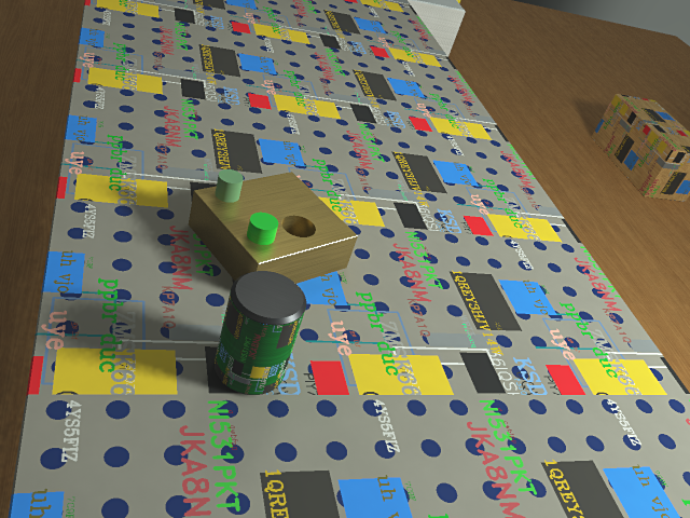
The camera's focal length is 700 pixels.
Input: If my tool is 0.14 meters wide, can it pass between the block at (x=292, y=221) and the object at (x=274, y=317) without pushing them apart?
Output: no
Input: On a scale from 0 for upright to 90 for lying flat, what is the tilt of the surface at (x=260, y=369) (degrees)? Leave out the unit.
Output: 0
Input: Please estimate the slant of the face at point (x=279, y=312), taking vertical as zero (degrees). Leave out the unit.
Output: 89
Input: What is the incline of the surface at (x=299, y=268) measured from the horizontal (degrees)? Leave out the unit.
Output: 90
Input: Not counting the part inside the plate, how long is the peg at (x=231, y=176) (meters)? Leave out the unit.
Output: 0.03
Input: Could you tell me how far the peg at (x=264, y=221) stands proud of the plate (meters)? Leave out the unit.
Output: 0.02
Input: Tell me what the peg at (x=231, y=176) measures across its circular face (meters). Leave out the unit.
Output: 0.03
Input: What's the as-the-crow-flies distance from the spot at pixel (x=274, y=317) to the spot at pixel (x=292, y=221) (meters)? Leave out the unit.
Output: 0.26
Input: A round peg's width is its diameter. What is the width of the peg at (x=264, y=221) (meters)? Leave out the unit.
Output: 0.03
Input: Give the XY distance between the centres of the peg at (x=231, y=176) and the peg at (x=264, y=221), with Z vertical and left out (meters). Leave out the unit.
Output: 0.08
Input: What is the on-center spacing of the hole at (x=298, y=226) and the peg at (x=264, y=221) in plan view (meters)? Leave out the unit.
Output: 0.06
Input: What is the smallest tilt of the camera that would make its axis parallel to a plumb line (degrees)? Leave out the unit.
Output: 53
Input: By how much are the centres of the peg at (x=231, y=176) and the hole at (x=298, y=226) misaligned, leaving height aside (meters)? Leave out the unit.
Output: 0.10
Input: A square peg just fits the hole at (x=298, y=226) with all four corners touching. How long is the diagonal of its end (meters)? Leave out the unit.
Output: 0.04
